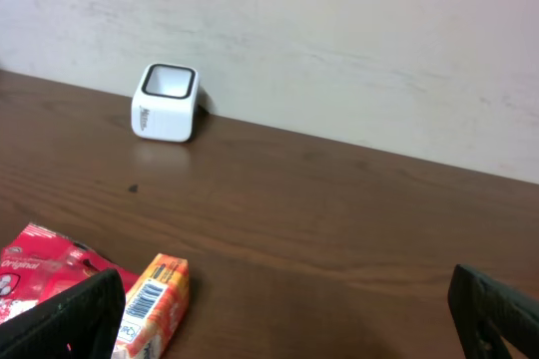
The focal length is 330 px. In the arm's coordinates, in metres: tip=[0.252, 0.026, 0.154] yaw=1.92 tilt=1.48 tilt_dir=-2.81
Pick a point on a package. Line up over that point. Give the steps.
Package: pixel (159, 293)
Spot straight below the gripper: below the image
Gap right in the image ≈ -0.066 m
Gap up in the image ≈ 0.082 m
Image right, in the arm's axes = (cos(yaw), sin(yaw)) = (cos(1.92), sin(1.92)) = (-0.342, 0.940)
Image up, in the arm's axes = (-sin(yaw), cos(yaw)) = (-0.940, -0.342)
Move = gap right × image right + gap up × image up = -0.066 × (-0.342, 0.940) + 0.082 × (-0.940, -0.342) = (-0.055, -0.090) m
Target = tip + move = (0.252, 0.026) + (-0.055, -0.090) = (0.197, -0.064) m
Distance to move = √((-0.055)² + (-0.090)²) = 0.105 m
Lined up before the move (within 0.02 m)? 0.105 ≥ 0.02, so no
